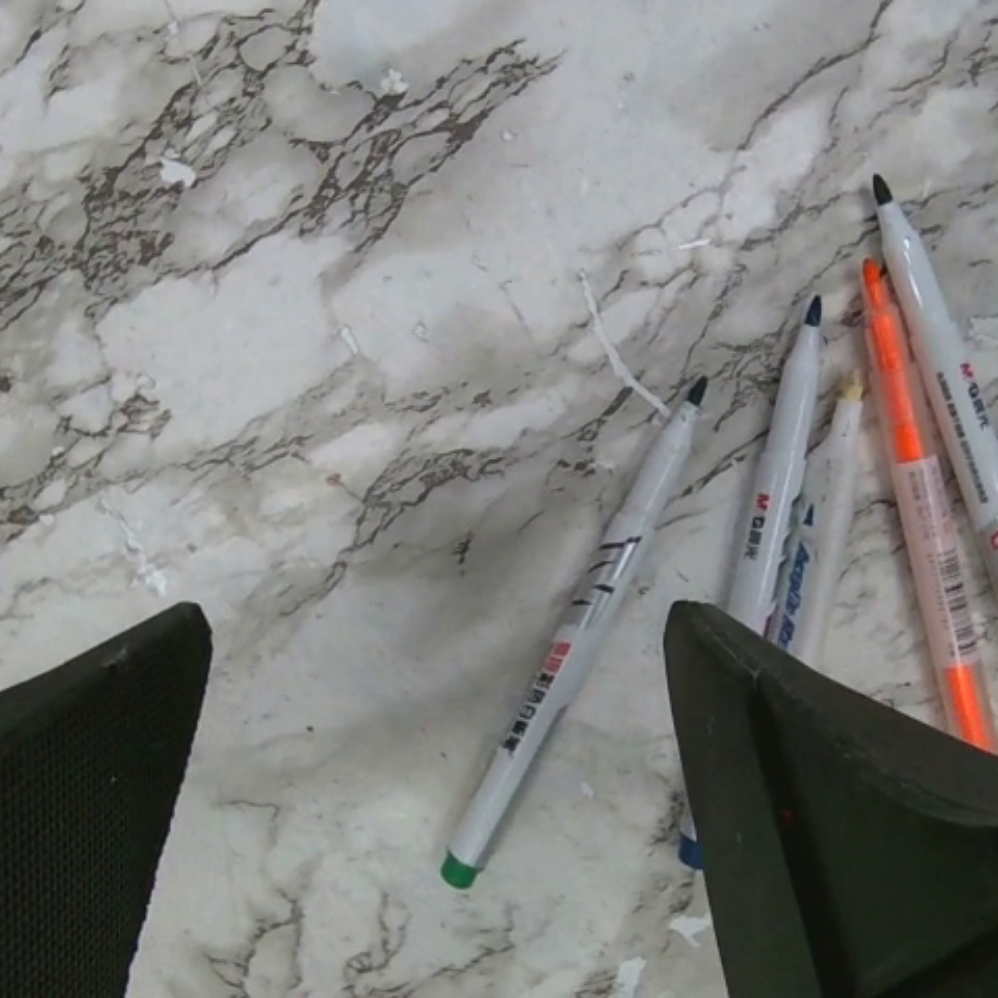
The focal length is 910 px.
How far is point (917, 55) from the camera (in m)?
0.196
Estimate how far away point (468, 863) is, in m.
0.219
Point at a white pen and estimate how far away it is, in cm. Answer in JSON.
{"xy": [585, 624], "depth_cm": 20.8}
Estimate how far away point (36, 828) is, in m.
0.091
